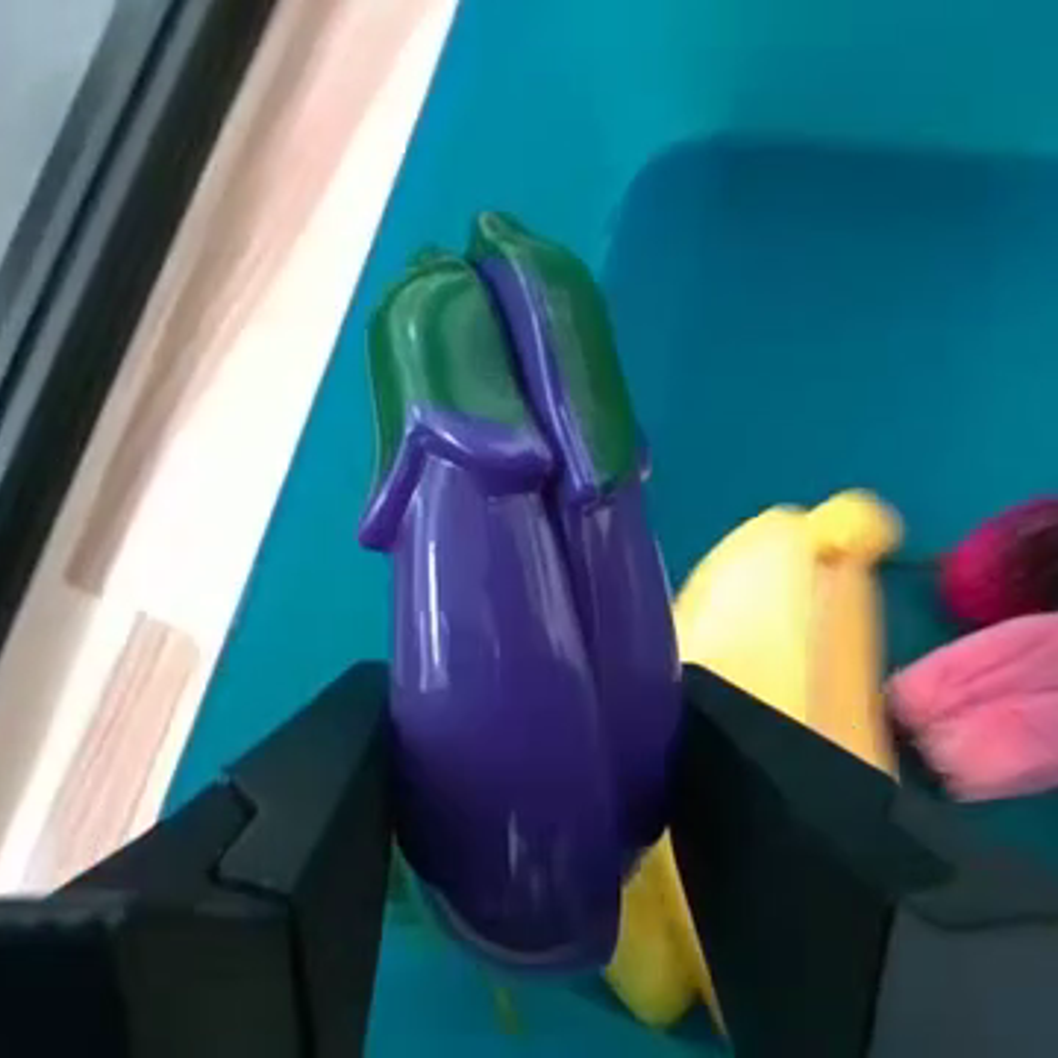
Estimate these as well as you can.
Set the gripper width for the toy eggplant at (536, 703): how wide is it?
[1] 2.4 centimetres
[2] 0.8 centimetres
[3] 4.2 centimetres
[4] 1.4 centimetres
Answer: 1
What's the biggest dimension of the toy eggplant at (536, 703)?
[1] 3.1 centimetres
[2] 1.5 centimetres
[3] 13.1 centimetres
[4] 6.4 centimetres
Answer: 4
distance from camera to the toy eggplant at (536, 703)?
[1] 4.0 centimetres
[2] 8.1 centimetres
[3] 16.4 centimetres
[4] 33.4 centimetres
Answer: 2
